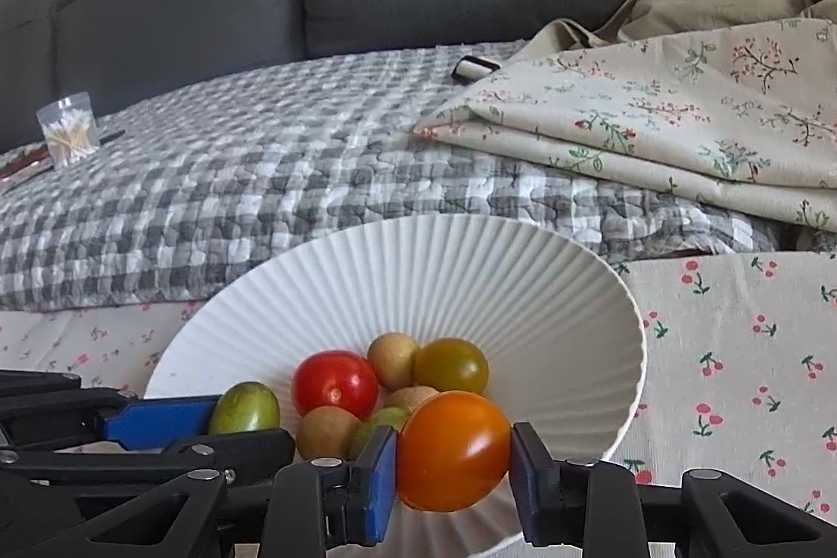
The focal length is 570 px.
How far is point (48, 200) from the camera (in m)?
0.43
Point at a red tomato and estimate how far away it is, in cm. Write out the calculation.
Position in the image: (338, 378)
Edges: (292, 381), (378, 386)
Span in the image = sqrt((378 - 292)**2 + (386 - 381)**2) = 86 px
Physical span ~ 3.7 cm
Depth = focal length * physical span / span in the image = 570 * 3.7 / 86 = 24.5 cm
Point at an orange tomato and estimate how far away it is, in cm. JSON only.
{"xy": [452, 453], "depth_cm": 12.8}
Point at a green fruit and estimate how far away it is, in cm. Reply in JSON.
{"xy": [250, 405], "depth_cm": 20.0}
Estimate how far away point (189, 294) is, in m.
0.35
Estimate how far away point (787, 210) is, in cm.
27.7
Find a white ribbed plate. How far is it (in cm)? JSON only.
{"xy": [557, 326], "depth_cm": 24.4}
